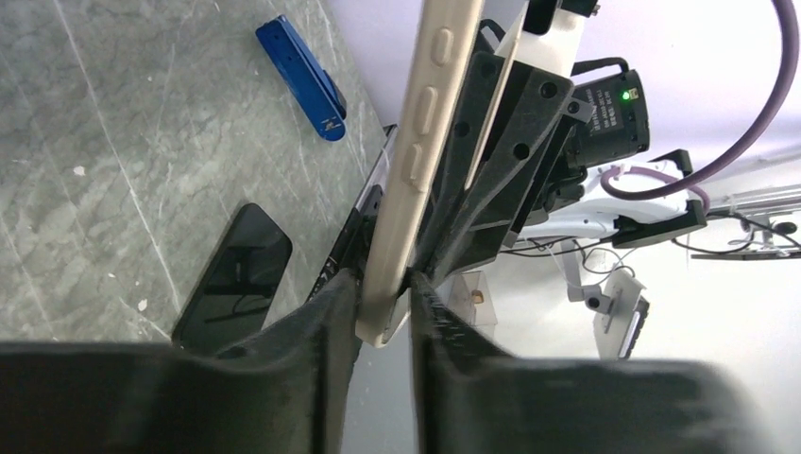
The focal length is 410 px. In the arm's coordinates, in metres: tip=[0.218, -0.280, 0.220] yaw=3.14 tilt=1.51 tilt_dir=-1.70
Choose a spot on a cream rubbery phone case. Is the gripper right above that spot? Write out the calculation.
Cream rubbery phone case: at (416, 160)
Spot straight below the gripper: (60, 341)
Gap right in the picture ≈ -0.043 m (measured in the arm's xy plane; from this camera angle, the point appears right of the landing spot)
Gap up in the picture ≈ 0.010 m
Picture right, in the arm's axes = (cos(yaw), sin(yaw)) = (cos(3.14), sin(3.14)) = (-1.000, 0.002)
Picture up, in the arm's axes = (-sin(yaw), cos(yaw)) = (-0.002, -1.000)
Move = gap right * picture right + gap up * picture up = -0.043 * (-1.000, 0.002) + 0.010 * (-0.002, -1.000) = (0.043, -0.010) m
Target = tip + move = (0.218, -0.280) + (0.043, -0.010) = (0.261, -0.290) m
Distance to move = sqrt(0.043^2 + (-0.010)^2) = 0.044 m
Lined up (within 0.02 m)? 0.044 >= 0.02, so no
